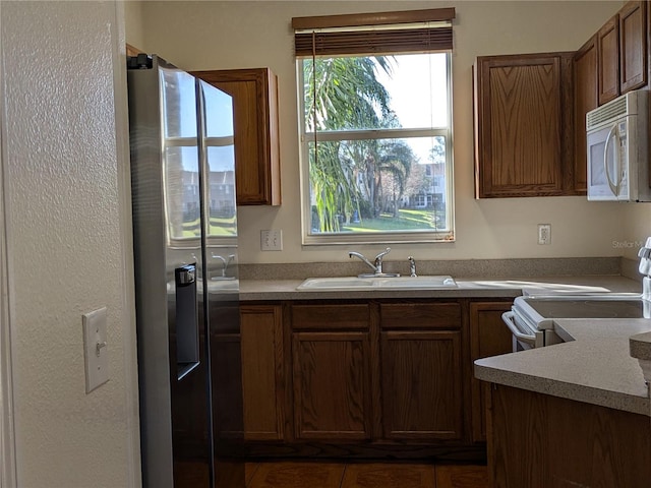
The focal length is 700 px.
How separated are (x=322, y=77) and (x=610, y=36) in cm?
159

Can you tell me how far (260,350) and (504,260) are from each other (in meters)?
1.44

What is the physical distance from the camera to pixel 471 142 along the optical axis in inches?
151

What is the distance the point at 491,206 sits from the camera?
387 cm

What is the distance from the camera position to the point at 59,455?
0.92 meters

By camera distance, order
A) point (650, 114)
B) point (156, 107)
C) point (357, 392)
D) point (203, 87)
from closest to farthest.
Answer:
point (156, 107), point (203, 87), point (650, 114), point (357, 392)

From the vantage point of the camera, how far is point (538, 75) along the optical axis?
11.6 ft

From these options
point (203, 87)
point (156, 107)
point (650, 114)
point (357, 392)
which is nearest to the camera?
point (156, 107)

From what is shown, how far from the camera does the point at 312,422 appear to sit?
3445 millimetres

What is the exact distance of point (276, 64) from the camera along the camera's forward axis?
3.95 metres

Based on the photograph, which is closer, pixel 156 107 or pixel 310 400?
pixel 156 107

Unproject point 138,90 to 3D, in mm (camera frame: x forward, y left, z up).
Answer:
(1620, 434, 356)

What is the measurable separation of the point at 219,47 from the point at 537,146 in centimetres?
185

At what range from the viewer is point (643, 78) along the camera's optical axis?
2.57m

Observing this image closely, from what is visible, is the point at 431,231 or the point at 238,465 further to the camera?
the point at 431,231

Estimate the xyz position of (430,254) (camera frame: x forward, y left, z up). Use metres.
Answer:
(3.92, -0.59, -0.06)

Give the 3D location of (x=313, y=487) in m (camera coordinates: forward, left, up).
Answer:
(3.22, 0.05, -1.13)

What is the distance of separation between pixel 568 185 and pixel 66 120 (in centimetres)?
303

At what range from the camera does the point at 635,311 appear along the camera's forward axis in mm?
2594

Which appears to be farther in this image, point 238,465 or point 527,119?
point 527,119

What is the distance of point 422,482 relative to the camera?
10.6ft

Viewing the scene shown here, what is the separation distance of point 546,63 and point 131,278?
289cm

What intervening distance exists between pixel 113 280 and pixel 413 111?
3038 millimetres
